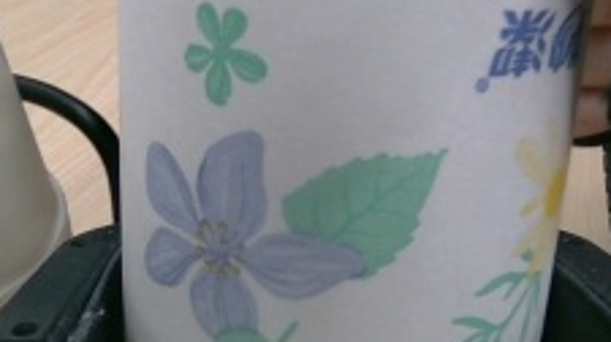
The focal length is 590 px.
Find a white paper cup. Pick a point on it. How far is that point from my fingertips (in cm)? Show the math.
Where the fingertips would meet: pixel (314, 264), depth: about 11.4 cm
White paper cup: pixel (354, 31), depth: about 4.8 cm
Forward = object depth - fingertip depth = 4.8 - 11.4 = -6.6 cm
Right of the fingertips: about -0.2 cm
Down from the fingertips: about -2.3 cm
Distance = sqrt(forward^2 + right^2 + down^2) = sqrt((-6.6)^2 + (-0.2)^2 + (-2.3)^2) = 7.0 cm
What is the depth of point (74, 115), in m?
0.149
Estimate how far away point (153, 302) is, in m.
0.066
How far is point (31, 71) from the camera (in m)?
0.429
